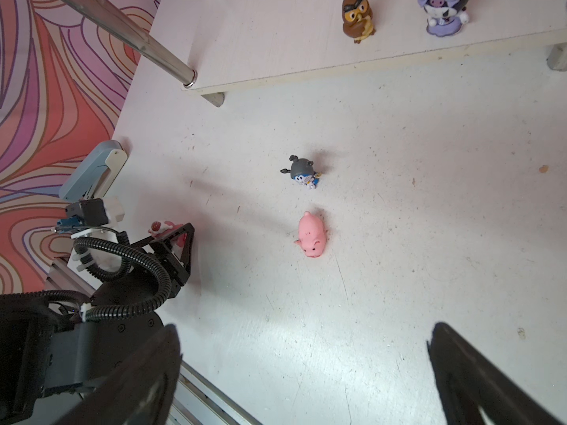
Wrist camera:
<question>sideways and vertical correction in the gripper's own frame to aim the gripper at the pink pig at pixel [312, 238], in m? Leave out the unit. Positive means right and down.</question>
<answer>0.009, 0.102</answer>
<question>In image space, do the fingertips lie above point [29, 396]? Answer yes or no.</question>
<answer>yes</answer>
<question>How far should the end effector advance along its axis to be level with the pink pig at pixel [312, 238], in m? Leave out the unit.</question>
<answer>0.193</answer>
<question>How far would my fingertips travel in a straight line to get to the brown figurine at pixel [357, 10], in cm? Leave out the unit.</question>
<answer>27.8</answer>
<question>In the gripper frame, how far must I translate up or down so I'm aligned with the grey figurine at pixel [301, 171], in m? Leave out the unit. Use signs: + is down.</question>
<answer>0.042</answer>
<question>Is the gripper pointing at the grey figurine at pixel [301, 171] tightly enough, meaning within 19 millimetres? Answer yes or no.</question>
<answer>no</answer>
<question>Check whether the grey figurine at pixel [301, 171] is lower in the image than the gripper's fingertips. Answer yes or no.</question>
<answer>no</answer>
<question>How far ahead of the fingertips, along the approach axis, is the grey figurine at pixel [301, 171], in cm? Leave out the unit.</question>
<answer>23.6</answer>
